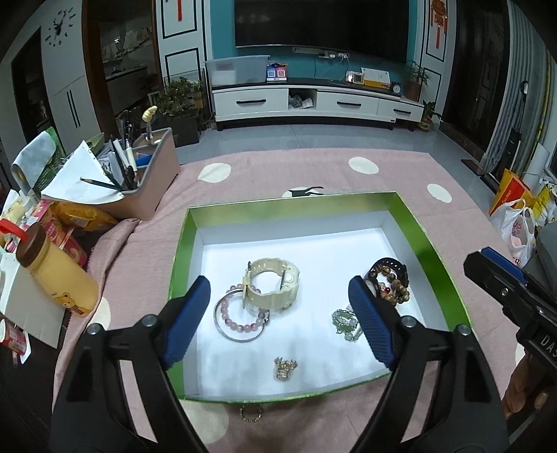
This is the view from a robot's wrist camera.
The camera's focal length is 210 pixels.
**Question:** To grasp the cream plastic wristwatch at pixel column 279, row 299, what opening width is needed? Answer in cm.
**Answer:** roughly 5.7cm

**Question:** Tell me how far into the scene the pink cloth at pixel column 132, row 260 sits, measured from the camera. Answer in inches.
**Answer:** roughly 10.5in

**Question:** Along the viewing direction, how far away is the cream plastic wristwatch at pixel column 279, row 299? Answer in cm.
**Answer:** roughly 20.2cm

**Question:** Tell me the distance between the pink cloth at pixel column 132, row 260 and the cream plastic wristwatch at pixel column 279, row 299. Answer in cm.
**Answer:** roughly 23.4cm

